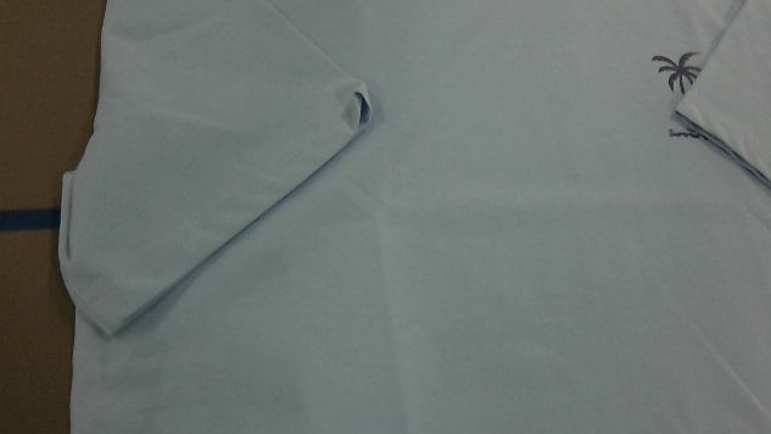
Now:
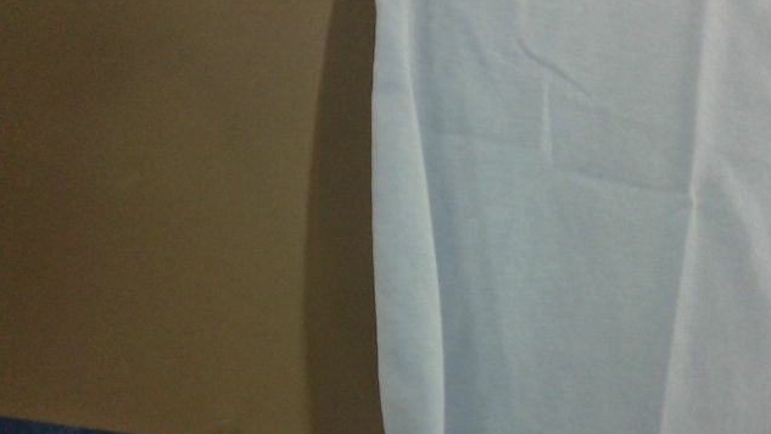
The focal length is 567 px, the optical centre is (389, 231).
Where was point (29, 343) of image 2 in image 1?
out of view
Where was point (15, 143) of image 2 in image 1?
out of view
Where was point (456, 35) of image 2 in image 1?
out of view
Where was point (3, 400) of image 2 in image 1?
out of view
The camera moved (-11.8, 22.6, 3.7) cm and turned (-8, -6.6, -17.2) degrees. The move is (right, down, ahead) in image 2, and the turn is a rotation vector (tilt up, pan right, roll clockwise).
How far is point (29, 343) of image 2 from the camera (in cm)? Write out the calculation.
In image 1: out of view, so can't triangulate
Depth by eye ≈ 16.2 cm
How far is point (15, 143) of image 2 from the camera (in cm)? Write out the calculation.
In image 1: out of view, so can't triangulate
Depth by eye ≈ 16.8 cm
